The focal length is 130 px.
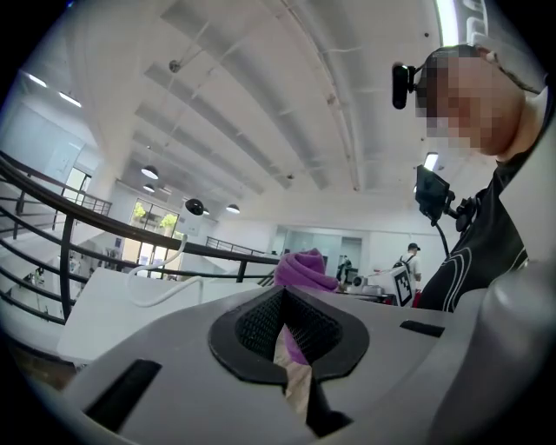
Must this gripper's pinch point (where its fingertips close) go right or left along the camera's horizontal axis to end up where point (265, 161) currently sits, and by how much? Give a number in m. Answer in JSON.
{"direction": "left", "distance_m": 0.621}

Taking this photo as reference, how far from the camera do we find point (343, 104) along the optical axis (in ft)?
5.35

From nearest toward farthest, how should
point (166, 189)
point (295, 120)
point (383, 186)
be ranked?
point (295, 120), point (383, 186), point (166, 189)

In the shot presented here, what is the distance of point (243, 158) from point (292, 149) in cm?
203.9

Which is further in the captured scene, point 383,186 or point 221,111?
point 383,186

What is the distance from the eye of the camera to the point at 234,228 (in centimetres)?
741.1

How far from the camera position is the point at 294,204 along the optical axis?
553.0cm

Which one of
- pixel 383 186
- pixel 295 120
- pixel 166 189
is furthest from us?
pixel 166 189

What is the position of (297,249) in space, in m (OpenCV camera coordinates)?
(0.790, 1.533, 6.840)

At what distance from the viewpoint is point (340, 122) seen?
6.683 feet

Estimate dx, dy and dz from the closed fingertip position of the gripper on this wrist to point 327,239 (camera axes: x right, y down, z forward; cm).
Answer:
(220.3, 88.7, 606.3)

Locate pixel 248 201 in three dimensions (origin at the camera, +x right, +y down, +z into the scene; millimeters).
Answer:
(-1994, -1100, 7349)

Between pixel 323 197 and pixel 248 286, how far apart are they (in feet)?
14.58

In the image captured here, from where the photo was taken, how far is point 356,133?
216.1 cm

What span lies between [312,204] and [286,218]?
1252 mm

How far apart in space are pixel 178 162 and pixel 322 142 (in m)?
5.53

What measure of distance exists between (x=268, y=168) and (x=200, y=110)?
285.4 cm

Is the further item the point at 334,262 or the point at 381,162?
the point at 334,262

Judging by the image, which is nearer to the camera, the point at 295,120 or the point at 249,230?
the point at 295,120

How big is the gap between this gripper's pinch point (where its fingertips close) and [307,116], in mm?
3240

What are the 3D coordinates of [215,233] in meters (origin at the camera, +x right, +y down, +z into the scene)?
(-4.617, 0.908, 8.455)

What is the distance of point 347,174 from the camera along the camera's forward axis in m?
3.77

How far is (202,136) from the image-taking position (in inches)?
135.57

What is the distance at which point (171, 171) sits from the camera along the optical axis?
4.93 metres

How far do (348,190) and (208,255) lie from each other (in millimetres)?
4709

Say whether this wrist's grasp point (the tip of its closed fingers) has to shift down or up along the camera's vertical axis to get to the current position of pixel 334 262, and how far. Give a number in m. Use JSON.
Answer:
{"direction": "down", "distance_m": 1.924}

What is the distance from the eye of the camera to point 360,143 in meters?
2.44
